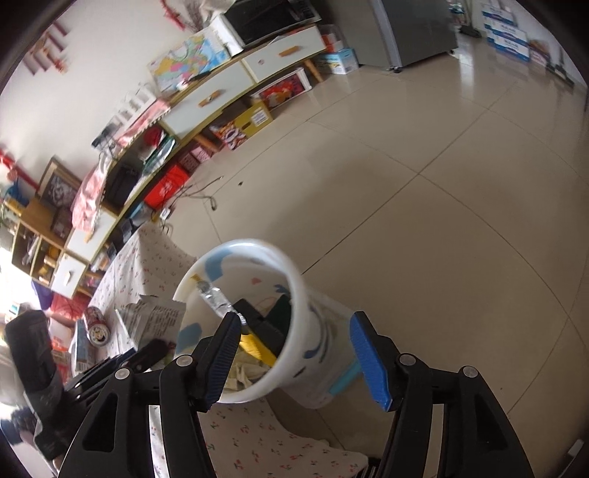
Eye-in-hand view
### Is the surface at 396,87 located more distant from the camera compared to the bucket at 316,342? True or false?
true

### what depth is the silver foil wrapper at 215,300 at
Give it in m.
0.266 m

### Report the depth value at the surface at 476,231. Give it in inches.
16.3 in

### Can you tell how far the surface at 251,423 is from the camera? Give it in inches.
10.0 in

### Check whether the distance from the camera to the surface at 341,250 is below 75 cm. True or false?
true

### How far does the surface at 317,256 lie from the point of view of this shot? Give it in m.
0.568 m

